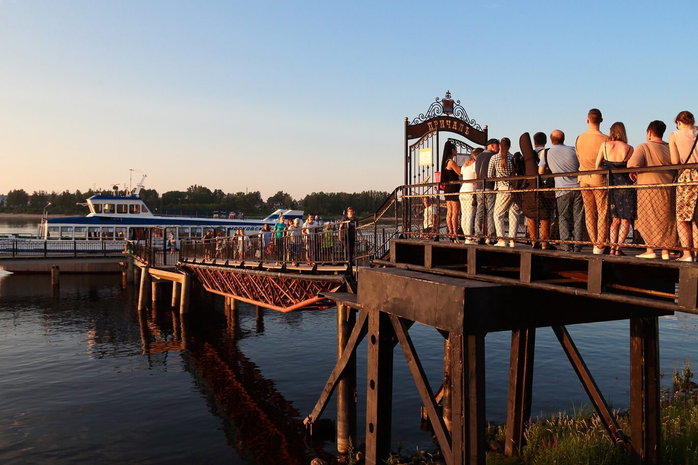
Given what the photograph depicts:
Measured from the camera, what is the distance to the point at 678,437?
11297 millimetres

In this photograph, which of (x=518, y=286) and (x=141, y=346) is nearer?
(x=518, y=286)

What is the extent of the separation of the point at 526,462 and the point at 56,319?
28165 millimetres

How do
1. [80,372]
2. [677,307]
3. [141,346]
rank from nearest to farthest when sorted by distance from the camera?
[677,307]
[80,372]
[141,346]

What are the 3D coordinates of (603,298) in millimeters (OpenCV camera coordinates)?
(2893, 751, 6703)

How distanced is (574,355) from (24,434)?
13.2 metres

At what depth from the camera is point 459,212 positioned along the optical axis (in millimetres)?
12173

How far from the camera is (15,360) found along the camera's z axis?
2227cm

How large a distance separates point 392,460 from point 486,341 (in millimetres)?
14568

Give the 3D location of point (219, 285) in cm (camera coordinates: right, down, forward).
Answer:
(-621, 252, 2758)

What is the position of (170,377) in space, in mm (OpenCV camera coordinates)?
(-6229, 5073, 20174)

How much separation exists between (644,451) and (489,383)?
9405 mm

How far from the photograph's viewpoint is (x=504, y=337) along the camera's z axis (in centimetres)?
2661

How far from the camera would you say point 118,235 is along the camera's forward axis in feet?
158

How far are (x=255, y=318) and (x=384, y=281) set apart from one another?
932 inches

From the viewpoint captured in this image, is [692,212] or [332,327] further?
[332,327]

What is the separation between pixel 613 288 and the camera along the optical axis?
698 cm

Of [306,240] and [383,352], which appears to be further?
[306,240]

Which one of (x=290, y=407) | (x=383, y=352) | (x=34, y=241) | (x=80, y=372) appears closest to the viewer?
(x=383, y=352)

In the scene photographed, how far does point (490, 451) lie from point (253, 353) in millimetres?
13602

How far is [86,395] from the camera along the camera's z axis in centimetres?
1790

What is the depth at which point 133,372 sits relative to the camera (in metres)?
20.7

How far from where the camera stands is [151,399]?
17.5 metres
